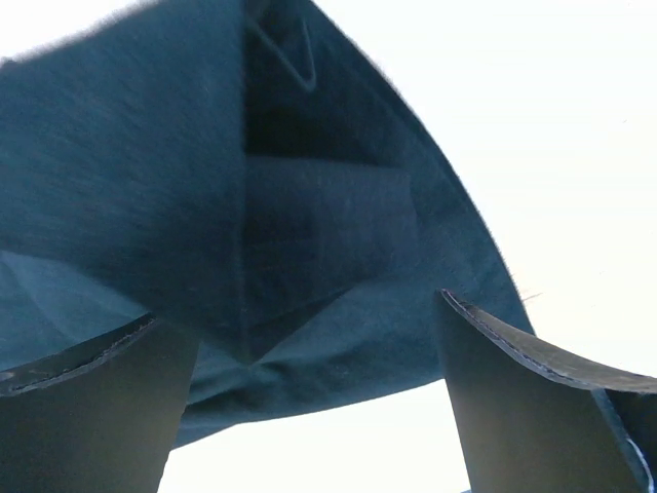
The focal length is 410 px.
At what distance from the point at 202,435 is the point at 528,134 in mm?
237

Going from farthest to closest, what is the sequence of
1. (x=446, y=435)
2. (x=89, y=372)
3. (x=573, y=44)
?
(x=446, y=435), (x=573, y=44), (x=89, y=372)

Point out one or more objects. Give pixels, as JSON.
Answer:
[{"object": "black cloth", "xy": [257, 206]}]

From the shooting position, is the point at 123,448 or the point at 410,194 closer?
the point at 123,448

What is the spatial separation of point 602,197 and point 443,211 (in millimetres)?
74

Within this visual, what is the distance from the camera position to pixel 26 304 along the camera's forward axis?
0.609 feet

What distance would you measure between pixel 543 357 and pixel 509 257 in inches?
4.79

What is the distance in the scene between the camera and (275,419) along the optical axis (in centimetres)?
22.3

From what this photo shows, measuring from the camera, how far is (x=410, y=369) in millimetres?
222

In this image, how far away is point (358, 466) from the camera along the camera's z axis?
0.865ft

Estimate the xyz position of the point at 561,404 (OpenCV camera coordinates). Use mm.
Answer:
(39, 26, 67)

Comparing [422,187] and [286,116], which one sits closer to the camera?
[286,116]

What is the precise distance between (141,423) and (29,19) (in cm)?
15.4

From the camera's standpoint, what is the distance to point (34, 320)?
0.19m

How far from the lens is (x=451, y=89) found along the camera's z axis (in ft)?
0.54

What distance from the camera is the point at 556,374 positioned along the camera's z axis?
7.4 cm

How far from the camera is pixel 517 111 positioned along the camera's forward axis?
168 millimetres

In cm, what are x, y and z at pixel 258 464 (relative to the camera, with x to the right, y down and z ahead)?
(-4.7, 13.9, 26.0)
